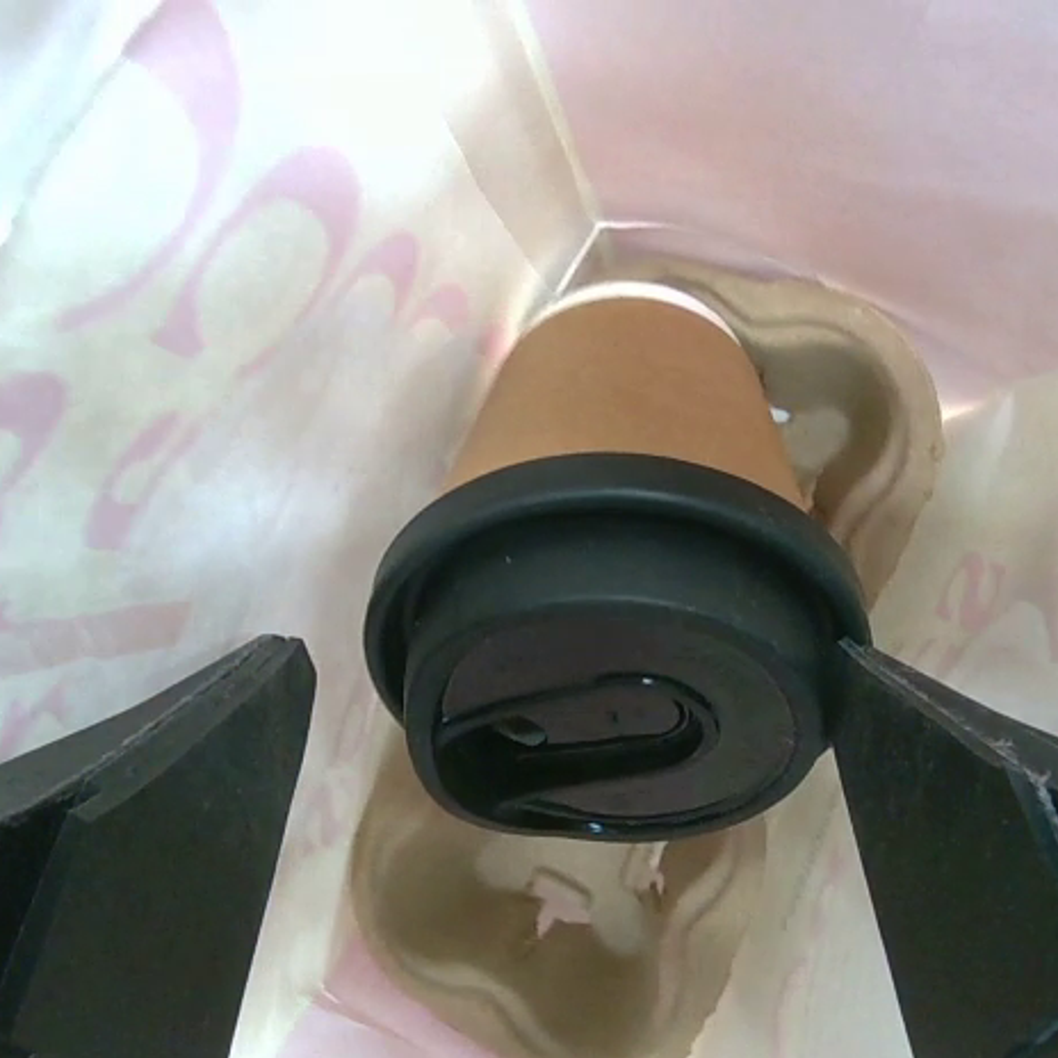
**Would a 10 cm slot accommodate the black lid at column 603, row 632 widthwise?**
Yes.

